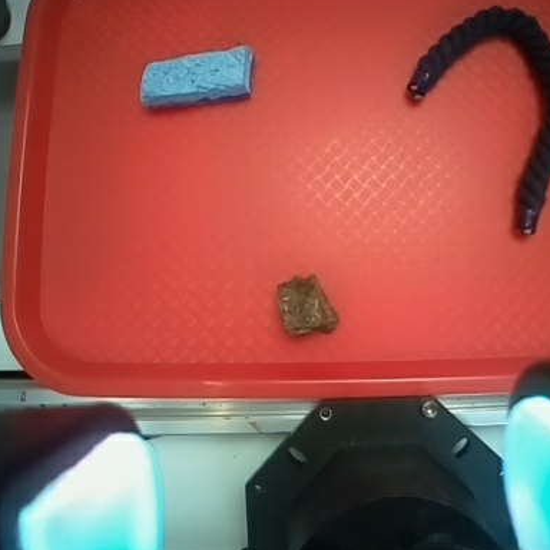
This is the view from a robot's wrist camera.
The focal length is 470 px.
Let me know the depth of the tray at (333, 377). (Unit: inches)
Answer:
approx. 10.8 inches
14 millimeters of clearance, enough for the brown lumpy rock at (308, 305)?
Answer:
no
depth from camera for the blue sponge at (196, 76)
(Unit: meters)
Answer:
approx. 0.298 meters
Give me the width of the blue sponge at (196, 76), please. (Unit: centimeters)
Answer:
approx. 3.1 centimeters
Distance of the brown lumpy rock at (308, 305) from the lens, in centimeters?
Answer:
approx. 28.2 centimeters
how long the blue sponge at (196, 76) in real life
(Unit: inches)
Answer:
approx. 2.8 inches
